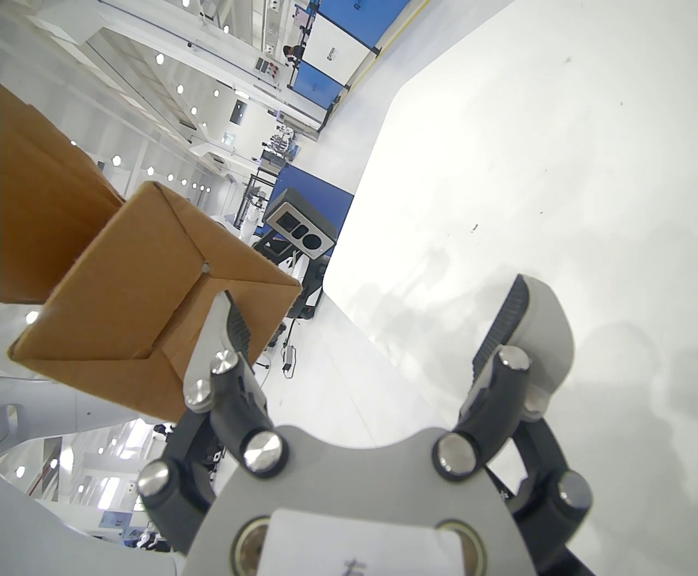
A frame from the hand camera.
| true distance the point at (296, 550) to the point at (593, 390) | 22.1 cm. |
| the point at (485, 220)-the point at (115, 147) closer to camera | The point at (485, 220). |
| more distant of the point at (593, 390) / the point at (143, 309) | The point at (593, 390). |
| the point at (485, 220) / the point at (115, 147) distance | 702.1 cm. |
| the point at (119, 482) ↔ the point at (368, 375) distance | 577.6 cm. |
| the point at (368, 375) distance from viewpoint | 172.7 cm. |
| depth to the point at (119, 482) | 420.1 cm. |
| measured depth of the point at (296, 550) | 4.3 cm. |
